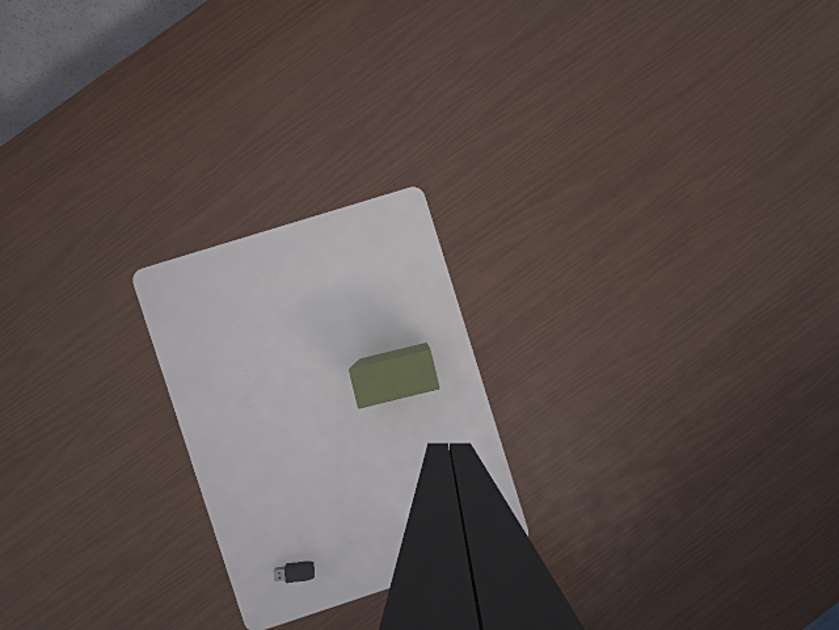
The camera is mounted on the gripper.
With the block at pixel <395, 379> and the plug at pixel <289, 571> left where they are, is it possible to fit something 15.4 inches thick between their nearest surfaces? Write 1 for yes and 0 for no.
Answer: 0
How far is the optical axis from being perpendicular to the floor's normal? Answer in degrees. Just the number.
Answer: 88
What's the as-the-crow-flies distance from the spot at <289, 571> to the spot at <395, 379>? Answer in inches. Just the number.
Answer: 9.8
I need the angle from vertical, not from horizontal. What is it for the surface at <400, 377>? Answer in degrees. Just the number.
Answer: 90
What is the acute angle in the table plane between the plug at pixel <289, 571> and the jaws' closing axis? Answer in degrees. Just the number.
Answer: 5
